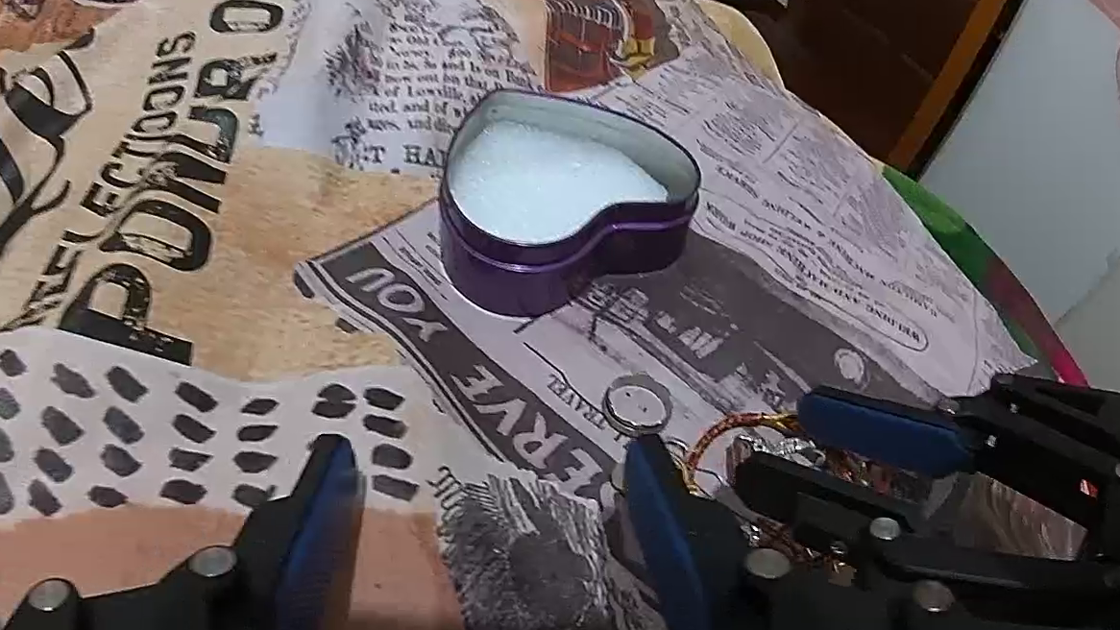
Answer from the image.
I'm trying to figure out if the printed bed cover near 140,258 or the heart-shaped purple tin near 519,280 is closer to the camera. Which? The printed bed cover is nearer.
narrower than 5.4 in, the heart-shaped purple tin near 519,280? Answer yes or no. Yes
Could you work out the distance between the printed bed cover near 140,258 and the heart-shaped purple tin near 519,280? Straight line: 4.8 in.
